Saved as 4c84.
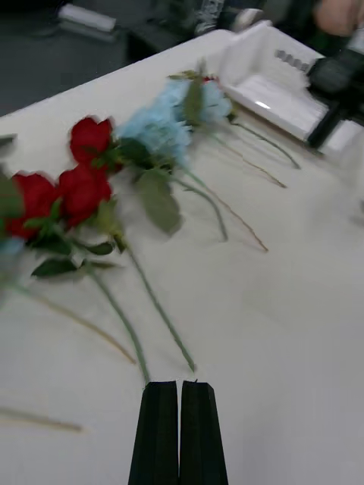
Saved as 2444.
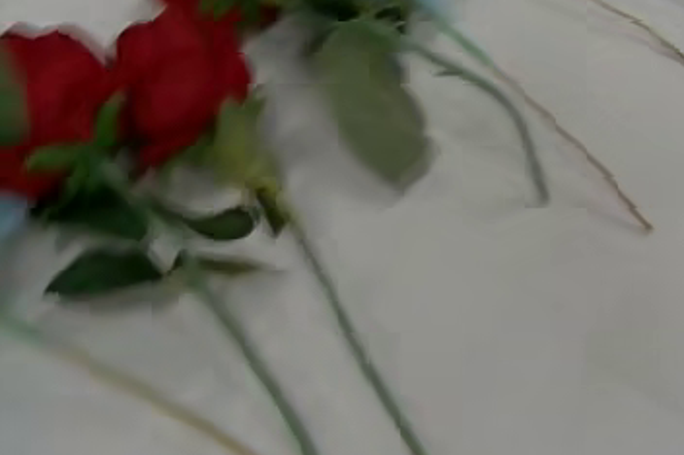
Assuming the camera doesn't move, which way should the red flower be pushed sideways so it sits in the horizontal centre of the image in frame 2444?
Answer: Right
